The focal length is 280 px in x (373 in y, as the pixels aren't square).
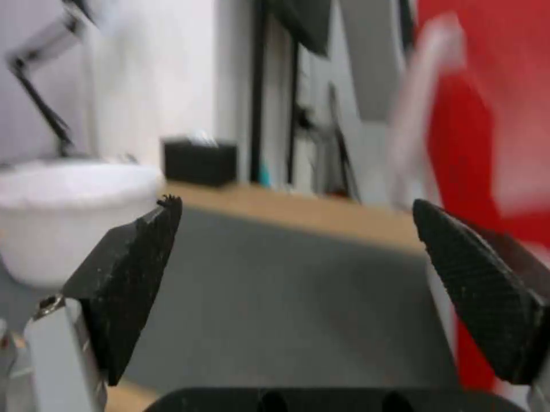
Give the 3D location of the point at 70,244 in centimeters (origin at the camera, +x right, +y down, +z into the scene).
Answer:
(-25.3, 3.5, 34.2)

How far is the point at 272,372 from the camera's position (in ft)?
0.888

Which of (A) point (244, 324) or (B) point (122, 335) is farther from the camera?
(A) point (244, 324)

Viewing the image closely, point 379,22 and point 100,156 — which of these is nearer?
point 100,156

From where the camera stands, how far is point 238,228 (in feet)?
1.858

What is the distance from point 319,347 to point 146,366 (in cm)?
17.7

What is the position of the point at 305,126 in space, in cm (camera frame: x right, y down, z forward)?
(21.3, -44.2, 209.5)

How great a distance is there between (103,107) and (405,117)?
3.749ft

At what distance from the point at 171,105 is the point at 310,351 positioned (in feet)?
2.789

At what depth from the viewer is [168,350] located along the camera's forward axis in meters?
0.290

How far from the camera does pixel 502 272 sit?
78 mm

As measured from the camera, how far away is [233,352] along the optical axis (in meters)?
0.289

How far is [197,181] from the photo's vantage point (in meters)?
0.821

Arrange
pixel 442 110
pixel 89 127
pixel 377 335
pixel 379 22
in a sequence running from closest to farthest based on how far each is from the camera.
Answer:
1. pixel 442 110
2. pixel 377 335
3. pixel 89 127
4. pixel 379 22

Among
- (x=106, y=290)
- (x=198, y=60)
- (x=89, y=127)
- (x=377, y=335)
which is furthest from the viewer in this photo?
(x=89, y=127)

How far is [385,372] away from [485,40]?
22.9 cm

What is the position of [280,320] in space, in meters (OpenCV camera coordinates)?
(0.005, 0.103, 0.337)

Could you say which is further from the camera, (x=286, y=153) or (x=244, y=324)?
(x=286, y=153)

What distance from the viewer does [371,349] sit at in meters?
0.305

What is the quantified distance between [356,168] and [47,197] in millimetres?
2853

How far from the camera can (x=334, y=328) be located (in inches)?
13.03

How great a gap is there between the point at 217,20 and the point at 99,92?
53.1cm

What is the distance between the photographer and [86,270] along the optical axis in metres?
0.077
